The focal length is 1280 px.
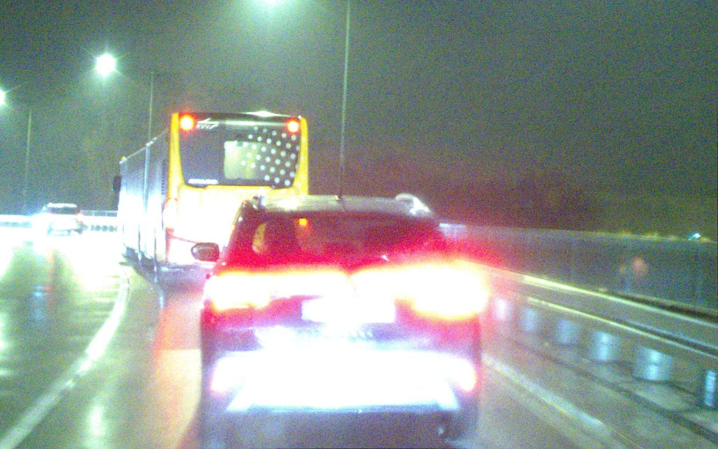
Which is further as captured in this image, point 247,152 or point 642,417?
point 247,152

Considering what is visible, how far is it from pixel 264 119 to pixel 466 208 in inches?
603

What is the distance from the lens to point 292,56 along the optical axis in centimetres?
688

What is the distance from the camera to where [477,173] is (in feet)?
23.1

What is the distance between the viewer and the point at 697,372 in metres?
8.18

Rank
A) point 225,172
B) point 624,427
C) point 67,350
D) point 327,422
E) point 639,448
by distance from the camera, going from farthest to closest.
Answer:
1. point 225,172
2. point 67,350
3. point 624,427
4. point 639,448
5. point 327,422

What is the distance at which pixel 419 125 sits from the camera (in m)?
6.92

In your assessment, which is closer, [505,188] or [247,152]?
[505,188]

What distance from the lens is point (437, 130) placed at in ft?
23.0

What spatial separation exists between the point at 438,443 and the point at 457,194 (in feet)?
4.44

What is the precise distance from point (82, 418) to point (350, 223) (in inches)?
123

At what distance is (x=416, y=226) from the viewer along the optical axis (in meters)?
7.00

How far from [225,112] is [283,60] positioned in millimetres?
15040

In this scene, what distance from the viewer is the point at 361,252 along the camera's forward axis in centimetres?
699

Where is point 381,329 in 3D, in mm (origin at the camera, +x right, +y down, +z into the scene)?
(135, 583, 6901)

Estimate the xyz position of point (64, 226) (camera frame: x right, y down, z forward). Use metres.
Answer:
(-13.05, 0.32, 57.33)

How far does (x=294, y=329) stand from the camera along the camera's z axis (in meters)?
6.88

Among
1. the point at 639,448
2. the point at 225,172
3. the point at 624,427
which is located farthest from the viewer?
the point at 225,172

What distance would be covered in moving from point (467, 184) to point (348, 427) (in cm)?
145

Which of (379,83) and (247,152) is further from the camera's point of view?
(247,152)

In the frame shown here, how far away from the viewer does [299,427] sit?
6858 millimetres

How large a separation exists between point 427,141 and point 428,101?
240mm

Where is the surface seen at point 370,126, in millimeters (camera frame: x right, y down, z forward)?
(76, -504, 6944)
